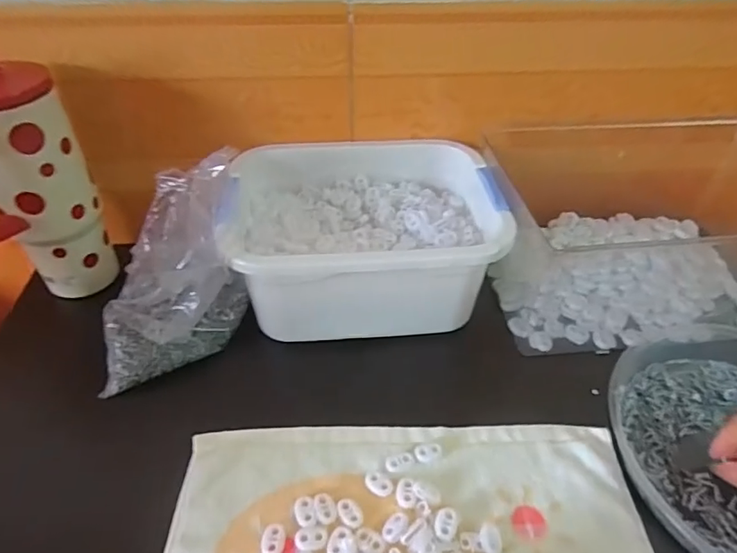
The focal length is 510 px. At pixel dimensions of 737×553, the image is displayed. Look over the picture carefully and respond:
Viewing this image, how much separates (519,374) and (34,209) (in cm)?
47.0

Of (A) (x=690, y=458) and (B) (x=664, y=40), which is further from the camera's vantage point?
(B) (x=664, y=40)

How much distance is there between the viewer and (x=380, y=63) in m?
0.488

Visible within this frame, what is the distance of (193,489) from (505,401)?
0.290 metres

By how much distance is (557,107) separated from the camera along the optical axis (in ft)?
1.740

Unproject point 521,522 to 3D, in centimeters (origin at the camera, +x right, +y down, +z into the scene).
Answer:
(11.0, 17.7, 36.4)

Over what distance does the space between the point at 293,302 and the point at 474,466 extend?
20.0cm

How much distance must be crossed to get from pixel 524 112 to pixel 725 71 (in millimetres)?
205

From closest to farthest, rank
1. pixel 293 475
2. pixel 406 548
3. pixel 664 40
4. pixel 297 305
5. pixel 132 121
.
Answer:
pixel 406 548
pixel 293 475
pixel 297 305
pixel 664 40
pixel 132 121

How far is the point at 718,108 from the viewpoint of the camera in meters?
0.552

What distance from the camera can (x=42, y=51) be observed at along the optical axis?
0.447m

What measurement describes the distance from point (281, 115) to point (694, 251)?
0.482 meters

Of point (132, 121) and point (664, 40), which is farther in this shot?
point (132, 121)

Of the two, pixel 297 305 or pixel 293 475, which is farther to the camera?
pixel 297 305

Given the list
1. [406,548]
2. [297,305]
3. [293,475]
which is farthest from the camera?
[297,305]

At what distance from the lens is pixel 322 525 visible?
35.7 cm

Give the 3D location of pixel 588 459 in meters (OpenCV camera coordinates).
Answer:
(0.174, 0.144, 0.399)

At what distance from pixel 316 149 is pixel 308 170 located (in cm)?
2.3

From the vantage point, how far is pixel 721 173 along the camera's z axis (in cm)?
58.6

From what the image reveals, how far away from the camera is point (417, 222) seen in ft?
1.605

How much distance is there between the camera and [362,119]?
525mm

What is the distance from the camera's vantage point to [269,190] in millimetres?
533

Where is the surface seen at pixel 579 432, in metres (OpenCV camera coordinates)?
(0.174, 0.129, 0.417)
